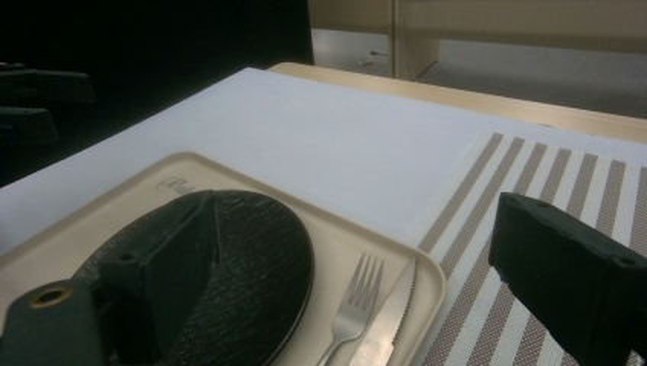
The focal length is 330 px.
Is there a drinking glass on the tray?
No, there isn't.
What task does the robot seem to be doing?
It seems to be setting or clearing a table.
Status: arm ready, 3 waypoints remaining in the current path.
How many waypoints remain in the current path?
There are 3 waypoints remaining.
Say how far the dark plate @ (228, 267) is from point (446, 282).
17.5 cm.
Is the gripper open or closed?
It is open.
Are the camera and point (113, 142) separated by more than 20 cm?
Yes.
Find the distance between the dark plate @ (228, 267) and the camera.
28.0 cm.
